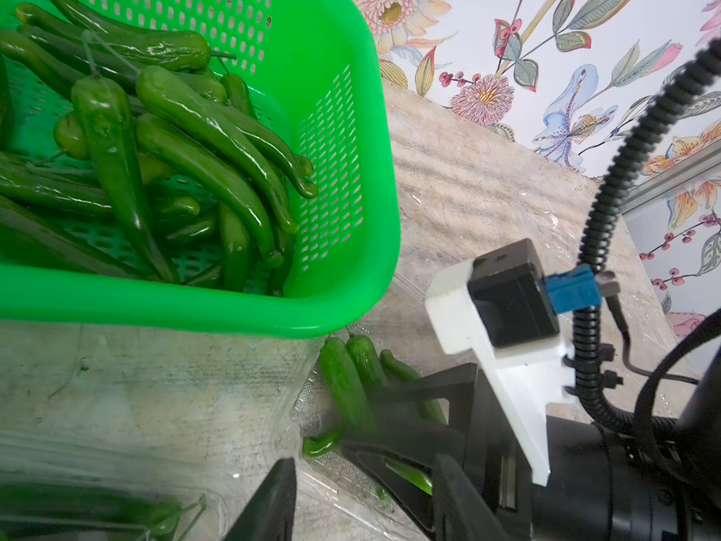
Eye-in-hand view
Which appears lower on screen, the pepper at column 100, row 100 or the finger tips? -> In the image, the finger tips appear lower than the pepper at column 100, row 100.
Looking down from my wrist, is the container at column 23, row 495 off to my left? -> Yes.
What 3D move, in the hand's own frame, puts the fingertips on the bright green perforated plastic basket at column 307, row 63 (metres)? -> Shift 0.047 m to the left, 0.119 m up and 0.251 m forward.
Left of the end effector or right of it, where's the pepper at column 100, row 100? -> I'm going with left.
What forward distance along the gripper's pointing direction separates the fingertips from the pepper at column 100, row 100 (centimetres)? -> I'd say 11.7 cm.
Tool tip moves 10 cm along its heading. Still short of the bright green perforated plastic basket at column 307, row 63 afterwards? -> Yes.
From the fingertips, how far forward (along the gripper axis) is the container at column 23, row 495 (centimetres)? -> 3.1 cm or so.
